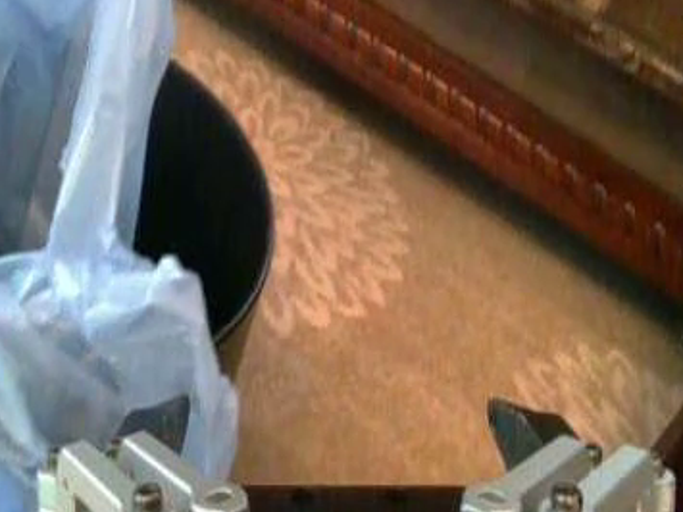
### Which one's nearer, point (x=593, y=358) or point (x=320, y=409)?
point (x=320, y=409)

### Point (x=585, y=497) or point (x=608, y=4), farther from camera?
point (x=608, y=4)

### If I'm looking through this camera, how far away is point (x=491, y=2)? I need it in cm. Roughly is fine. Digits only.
79

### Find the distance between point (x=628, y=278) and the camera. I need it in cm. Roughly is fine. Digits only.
98

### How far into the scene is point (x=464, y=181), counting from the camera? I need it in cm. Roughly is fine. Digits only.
98

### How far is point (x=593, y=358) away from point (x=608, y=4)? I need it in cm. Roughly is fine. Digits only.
34

